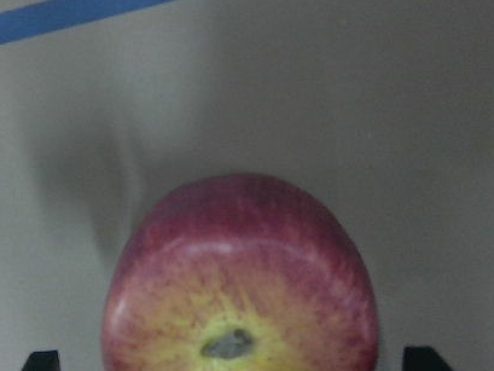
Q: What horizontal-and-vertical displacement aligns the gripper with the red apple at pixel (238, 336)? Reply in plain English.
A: 0.000 metres right and 0.020 metres up, roughly.
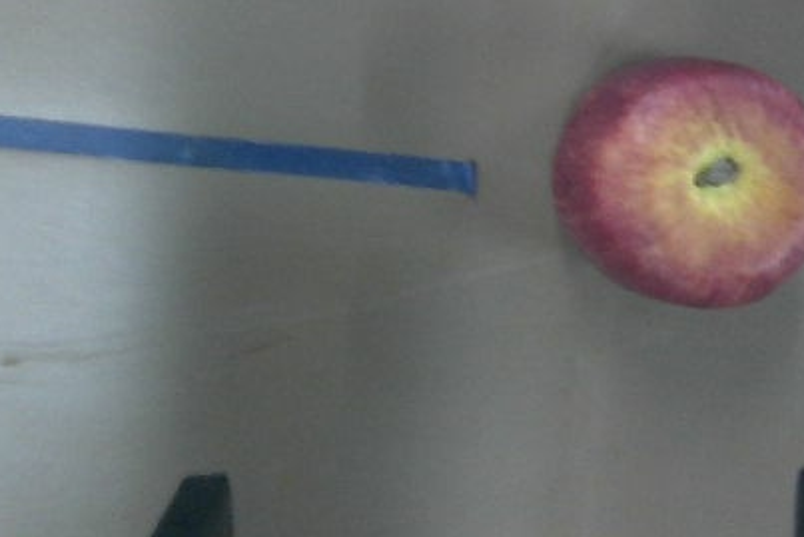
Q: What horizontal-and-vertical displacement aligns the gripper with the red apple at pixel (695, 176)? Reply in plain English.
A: 0.055 metres right and 0.043 metres up, roughly.
